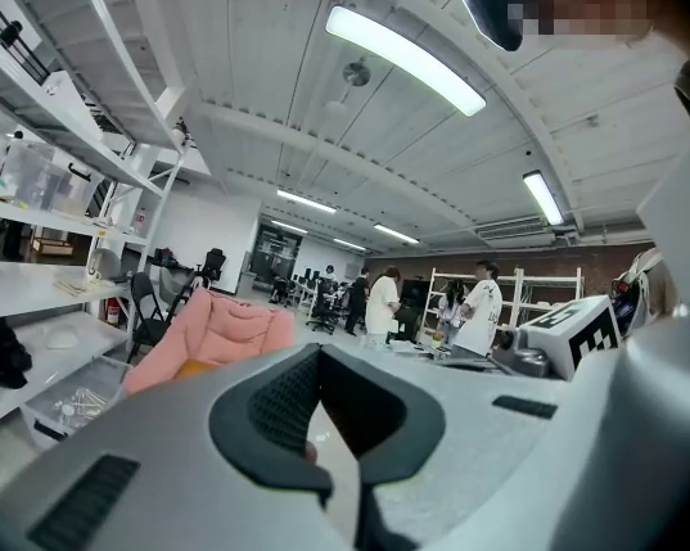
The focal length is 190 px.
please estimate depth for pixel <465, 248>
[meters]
4.46 m, roughly.
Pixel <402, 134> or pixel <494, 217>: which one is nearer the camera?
Pretty sure it's pixel <402, 134>.
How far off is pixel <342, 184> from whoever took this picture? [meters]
About 3.40 m from the camera.
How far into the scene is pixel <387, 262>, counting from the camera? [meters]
Approximately 5.75 m.
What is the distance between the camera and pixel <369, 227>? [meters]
Its depth is about 5.07 m.
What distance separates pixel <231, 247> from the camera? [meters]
Roughly 4.57 m from the viewpoint.
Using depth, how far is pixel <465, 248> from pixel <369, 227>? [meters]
Straight line: 2.50 m.
